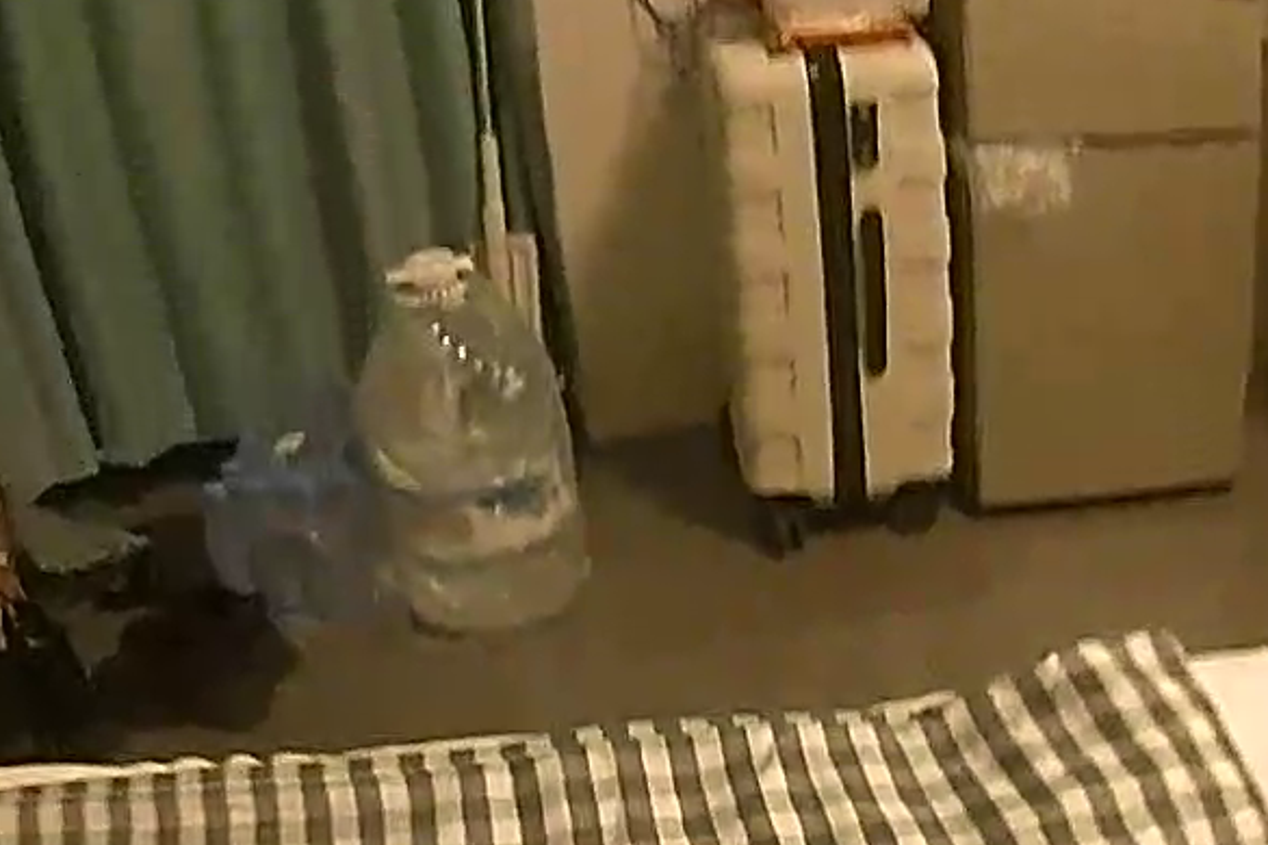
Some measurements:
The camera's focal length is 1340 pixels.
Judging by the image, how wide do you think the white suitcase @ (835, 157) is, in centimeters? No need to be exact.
26 cm
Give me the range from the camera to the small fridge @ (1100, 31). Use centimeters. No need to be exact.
137 cm
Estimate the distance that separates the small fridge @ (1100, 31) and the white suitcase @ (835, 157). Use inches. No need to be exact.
14 in
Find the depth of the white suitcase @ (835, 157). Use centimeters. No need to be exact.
143 cm
